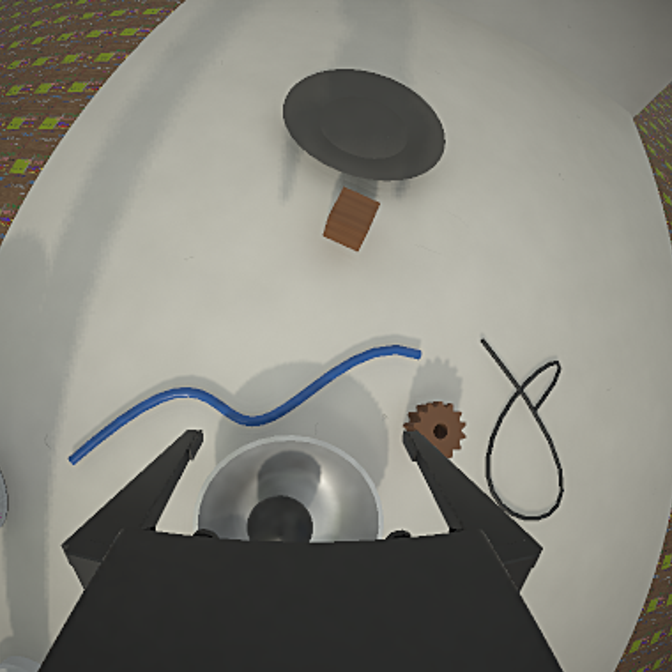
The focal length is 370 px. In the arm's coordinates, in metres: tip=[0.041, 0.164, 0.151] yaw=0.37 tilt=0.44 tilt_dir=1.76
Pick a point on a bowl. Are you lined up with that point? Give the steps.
Bowl: at (294, 474)
Spot straight below the gripper: (289, 430)
Offset right in the picture ≈ 0.004 m
Offset up in the picture ≈ -0.029 m
Picture right, in the arm's axes = (cos(yaw), sin(yaw)) = (cos(0.37), sin(0.37)) = (0.932, 0.362)
Picture up, in the arm's axes = (-sin(yaw), cos(yaw)) = (-0.362, 0.932)
Move = offset right × picture right + offset up × picture up = 0.004 × (0.932, 0.362) + (-0.029) × (-0.362, 0.932) = (0.014, -0.026) m
Goal = tip + move = (0.041, 0.164) + (0.014, -0.026) = (0.055, 0.138) m
Length of the move = √(0.014² + (-0.026)²) = 0.030 m
Lined up (within 0.02 m)? 0.030 ≥ 0.02, so no
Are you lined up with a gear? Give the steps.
Gear: at (442, 430)
Spot straight below the gripper: (289, 430)
Offset right in the picture ≈ 0.103 m
Offset up in the picture ≈ -0.002 m
Picture right, in the arm's axes = (cos(yaw), sin(yaw)) = (cos(0.37), sin(0.37)) = (0.932, 0.362)
Picture up, in the arm's axes = (-sin(yaw), cos(yaw)) = (-0.362, 0.932)
Move = offset right × picture right + offset up × picture up = 0.103 × (0.932, 0.362) + (-0.002) × (-0.362, 0.932) = (0.097, 0.035) m
Goal = tip + move = (0.041, 0.164) + (0.097, 0.035) = (0.138, 0.199) m
Length of the move = √(0.097² + 0.035²) = 0.103 m
Lined up (within 0.02 m)? 0.103 ≥ 0.02, so no
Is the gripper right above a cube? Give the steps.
Cube: at (351, 218)
Spot straight below the gripper: (289, 430)
Offset right in the picture ≈ 0.038 m
Offset up in the picture ≈ 0.141 m
Picture right, in the arm's axes = (cos(yaw), sin(yaw)) = (cos(0.37), sin(0.37)) = (0.932, 0.362)
Picture up, in the arm's axes = (-sin(yaw), cos(yaw)) = (-0.362, 0.932)
Move = offset right × picture right + offset up × picture up = 0.038 × (0.932, 0.362) + 0.141 × (-0.362, 0.932) = (-0.016, 0.145) m
Goal = tip + move = (0.041, 0.164) + (-0.016, 0.145) = (0.025, 0.309) m
Length of the move = √((-0.016)² + 0.145²) = 0.146 m
Lined up (within 0.02 m)? 0.146 ≥ 0.02, so no
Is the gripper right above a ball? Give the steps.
Ball: at (280, 520)
Spot straight below the gripper: (289, 430)
Offset right in the picture ≈ -0.007 m
Offset up in the picture ≈ -0.051 m
Picture right, in the arm's axes = (cos(yaw), sin(yaw)) = (cos(0.37), sin(0.37)) = (0.932, 0.362)
Picture up, in the arm's axes = (-sin(yaw), cos(yaw)) = (-0.362, 0.932)
Move = offset right × picture right + offset up × picture up = -0.007 × (0.932, 0.362) + (-0.051) × (-0.362, 0.932) = (0.012, -0.050) m
Goal = tip + move = (0.041, 0.164) + (0.012, -0.050) = (0.053, 0.114) m
Length of the move = √(0.012² + (-0.050)²) = 0.051 m
Lined up (within 0.02 m)? 0.051 ≥ 0.02, so no
